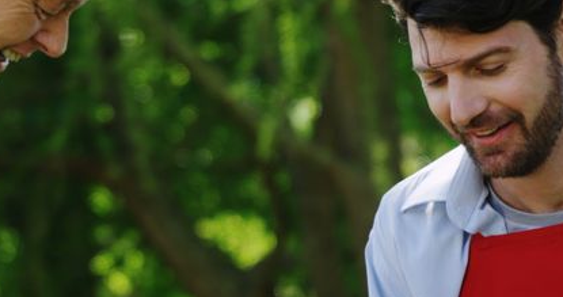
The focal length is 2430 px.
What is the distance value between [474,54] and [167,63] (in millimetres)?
7984

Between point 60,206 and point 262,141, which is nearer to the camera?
point 262,141

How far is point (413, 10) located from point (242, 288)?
30.2ft

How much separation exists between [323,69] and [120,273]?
3.84 meters

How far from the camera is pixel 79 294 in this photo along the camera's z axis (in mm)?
14014

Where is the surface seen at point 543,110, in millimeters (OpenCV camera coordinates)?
(460, -67, 4278)

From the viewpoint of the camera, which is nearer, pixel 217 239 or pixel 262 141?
pixel 262 141

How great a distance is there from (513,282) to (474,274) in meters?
0.09

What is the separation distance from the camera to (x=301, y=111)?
1369cm

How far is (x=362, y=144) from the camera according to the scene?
11858 millimetres

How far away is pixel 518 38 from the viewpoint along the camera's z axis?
428cm

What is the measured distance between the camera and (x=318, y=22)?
11409 millimetres

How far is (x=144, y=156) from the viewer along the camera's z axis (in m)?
12.7

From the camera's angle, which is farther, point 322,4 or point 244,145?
point 244,145

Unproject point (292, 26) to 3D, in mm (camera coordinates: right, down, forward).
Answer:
(50, -565, 11249)

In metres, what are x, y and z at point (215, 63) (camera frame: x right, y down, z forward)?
(-0.34, -0.44, 12.45)

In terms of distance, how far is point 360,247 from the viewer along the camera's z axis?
11773mm

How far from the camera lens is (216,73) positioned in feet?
37.4

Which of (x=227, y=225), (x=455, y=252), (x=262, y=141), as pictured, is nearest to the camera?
(x=455, y=252)

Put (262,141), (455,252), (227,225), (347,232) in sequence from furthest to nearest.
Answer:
(227,225) → (347,232) → (262,141) → (455,252)

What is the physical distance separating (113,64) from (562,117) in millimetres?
8084

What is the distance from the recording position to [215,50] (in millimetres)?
12986

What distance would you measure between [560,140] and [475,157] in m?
0.16
